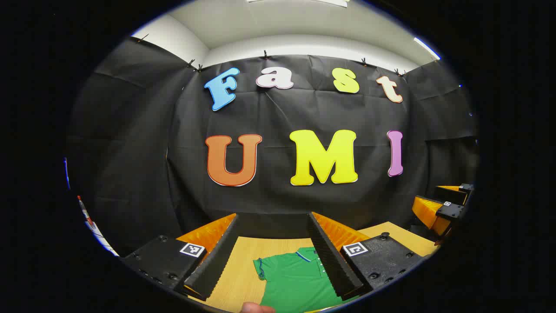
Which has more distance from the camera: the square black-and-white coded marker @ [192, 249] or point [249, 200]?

point [249, 200]

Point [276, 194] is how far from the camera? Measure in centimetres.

approx. 63.9 cm

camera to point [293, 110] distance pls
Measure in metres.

approx. 0.701 m

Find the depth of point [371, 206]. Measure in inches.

approx. 23.1 in

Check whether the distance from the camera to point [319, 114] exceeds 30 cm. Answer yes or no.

yes

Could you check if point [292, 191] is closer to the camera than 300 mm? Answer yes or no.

no

